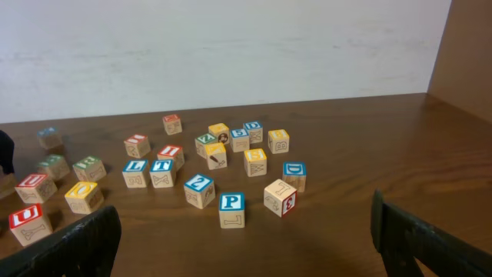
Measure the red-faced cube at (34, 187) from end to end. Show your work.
Real size ≈ 4.2 cm
Edges: (27, 177), (45, 200)
Apparent size = √((45 − 27)² + (200 − 177)²) = 29 px
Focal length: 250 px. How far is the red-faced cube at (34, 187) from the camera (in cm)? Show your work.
Depth = focal length × real size ÷ apparent size = 250 × 4.2 ÷ 29 = 36.2 cm
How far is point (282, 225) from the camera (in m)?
0.30
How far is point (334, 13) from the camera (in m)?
0.55
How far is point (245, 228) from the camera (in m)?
0.30
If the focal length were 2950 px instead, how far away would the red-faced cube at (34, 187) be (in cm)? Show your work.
Depth = focal length × real size ÷ apparent size = 2950 × 4.2 ÷ 29 = 427.2 cm
